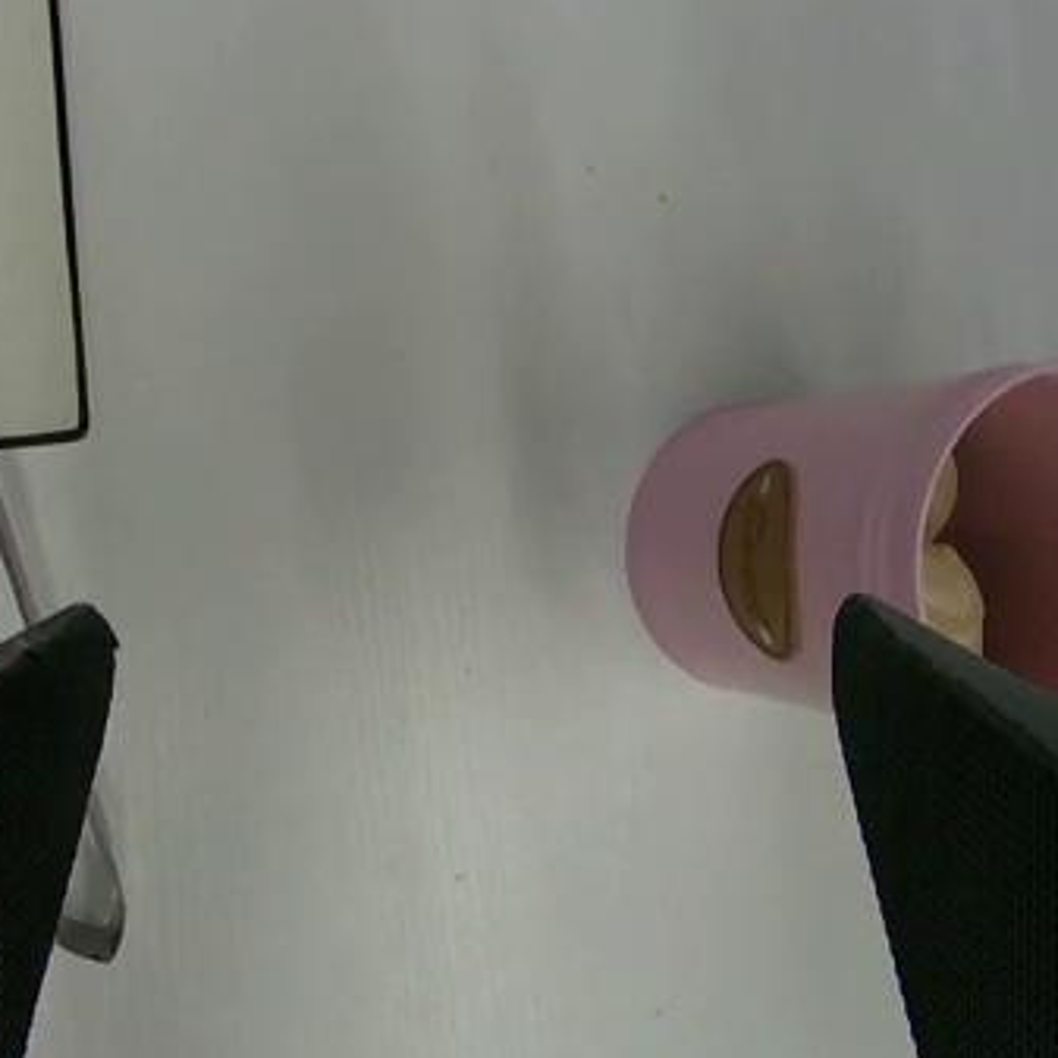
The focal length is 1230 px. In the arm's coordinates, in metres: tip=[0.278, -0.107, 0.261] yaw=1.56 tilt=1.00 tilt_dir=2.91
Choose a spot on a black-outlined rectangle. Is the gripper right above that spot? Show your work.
Black-outlined rectangle: pixel (61, 105)
Where the gripper would land: (212, 594)
Error right in the image ~ -0.050 m
Error up in the image ~ 0.148 m
Image right, in the arm's axes = (cos(yaw), sin(yaw)) = (cos(1.56), sin(1.56)) = (0.011, 1.000)
Image up, in the arm's axes = (-sin(yaw), cos(yaw)) = (-1.000, 0.011)
Move = error right * image right + error up * image up = -0.050 * (0.011, 1.000) + 0.148 * (-1.000, 0.011) = (-0.149, -0.048) m
Target = tip + move = (0.278, -0.107) + (-0.149, -0.048) = (0.129, -0.155) m
Distance to move = sqrt((-0.149)**2 + (-0.048)**2) = 0.157 m
Lined up (within 0.02 m)? 0.157 >= 0.02, so no
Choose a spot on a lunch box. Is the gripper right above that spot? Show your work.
Lunch box: pixel (864, 563)
Where the gripper would land: (212, 594)
Error right in the image ~ 0.146 m
Error up in the image ~ 0.008 m
Image right, in the arm's axes = (cos(yaw), sin(yaw)) = (cos(1.56), sin(1.56)) = (0.011, 1.000)
Image up, in the arm's axes = (-sin(yaw), cos(yaw)) = (-1.000, 0.011)
Move = error right * image right + error up * image up = 0.146 * (0.011, 1.000) + 0.008 * (-1.000, 0.011) = (-0.006, 0.146) m
Target = tip + move = (0.278, -0.107) + (-0.006, 0.146) = (0.272, 0.039) m
Distance to move = sqrt((-0.006)**2 + 0.146**2) = 0.146 m
Lined up (within 0.02 m)? 0.146 >= 0.02, so no
